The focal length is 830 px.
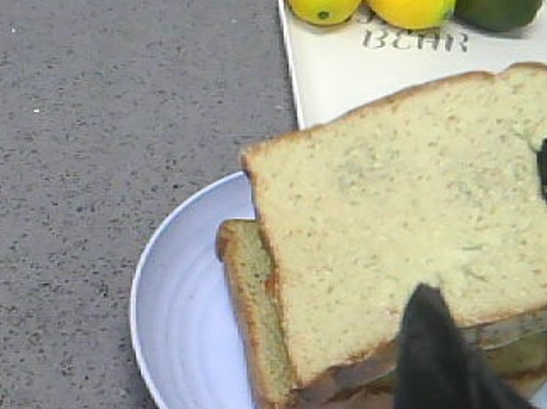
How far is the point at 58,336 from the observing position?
1.223ft

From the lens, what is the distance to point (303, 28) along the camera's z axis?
629 mm

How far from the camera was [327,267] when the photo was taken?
32.3 centimetres

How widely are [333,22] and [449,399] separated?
545 mm

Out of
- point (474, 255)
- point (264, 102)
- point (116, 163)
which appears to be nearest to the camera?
point (474, 255)

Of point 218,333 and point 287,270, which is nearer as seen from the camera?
point 287,270

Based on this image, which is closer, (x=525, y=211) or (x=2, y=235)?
(x=525, y=211)

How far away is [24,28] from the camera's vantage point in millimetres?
583

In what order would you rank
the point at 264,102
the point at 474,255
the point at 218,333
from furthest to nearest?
the point at 264,102 → the point at 218,333 → the point at 474,255

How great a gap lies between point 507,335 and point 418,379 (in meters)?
0.214

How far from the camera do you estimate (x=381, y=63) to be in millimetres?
599

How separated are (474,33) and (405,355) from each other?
569 mm

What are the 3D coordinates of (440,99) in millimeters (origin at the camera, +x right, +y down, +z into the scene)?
(69, -44, 354)

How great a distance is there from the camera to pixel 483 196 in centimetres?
32.6

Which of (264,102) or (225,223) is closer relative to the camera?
(225,223)

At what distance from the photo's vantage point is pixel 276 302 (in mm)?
335

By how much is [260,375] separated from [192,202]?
104mm

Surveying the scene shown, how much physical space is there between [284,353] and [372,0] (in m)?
0.365

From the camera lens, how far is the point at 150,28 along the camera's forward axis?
23.88 inches

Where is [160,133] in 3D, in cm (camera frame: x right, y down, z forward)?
(-6.9, -4.4, 50.5)

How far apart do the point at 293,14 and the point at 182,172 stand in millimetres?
216

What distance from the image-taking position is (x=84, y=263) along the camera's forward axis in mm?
411

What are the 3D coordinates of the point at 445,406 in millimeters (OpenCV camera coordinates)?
(21, 25, 105)
